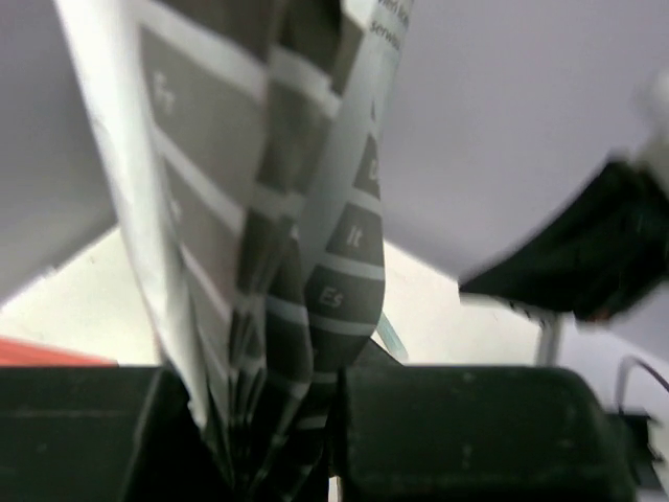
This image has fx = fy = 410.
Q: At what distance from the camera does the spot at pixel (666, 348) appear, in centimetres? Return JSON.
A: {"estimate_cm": 69.9}
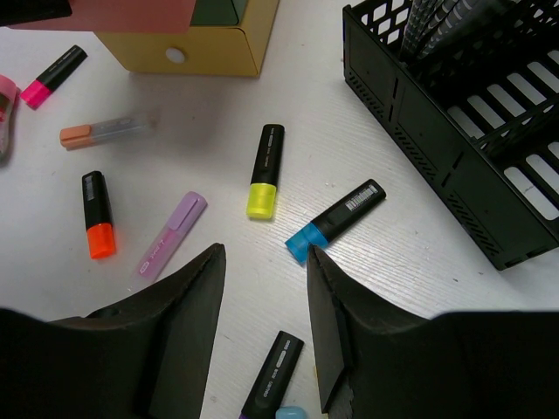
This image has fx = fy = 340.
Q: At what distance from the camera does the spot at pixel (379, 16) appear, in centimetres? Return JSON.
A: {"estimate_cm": 35.3}
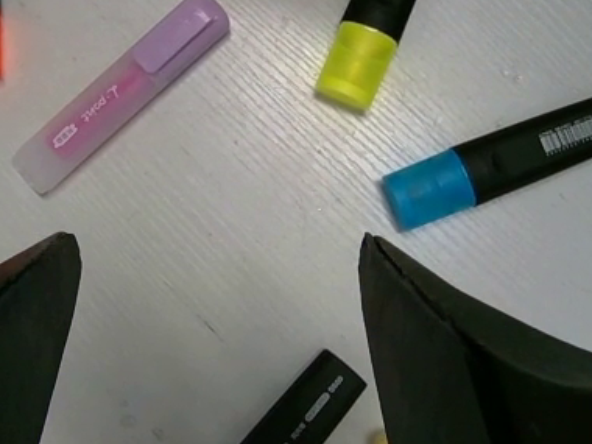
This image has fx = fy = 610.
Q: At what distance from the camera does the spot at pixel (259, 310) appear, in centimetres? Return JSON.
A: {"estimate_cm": 27.7}
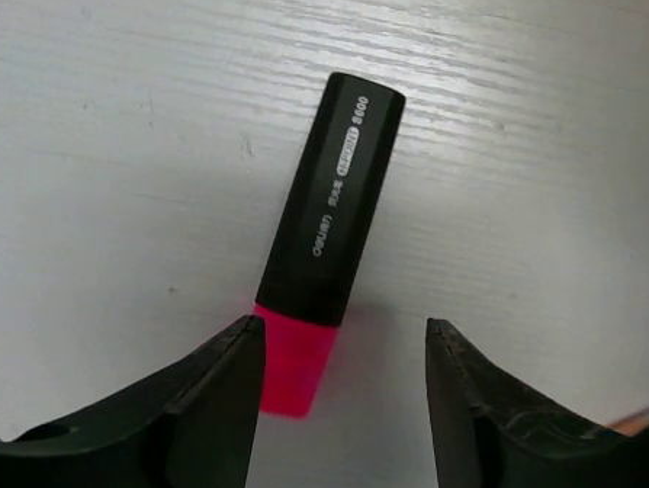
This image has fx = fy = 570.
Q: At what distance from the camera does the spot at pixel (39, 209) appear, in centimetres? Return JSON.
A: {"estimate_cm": 18.8}
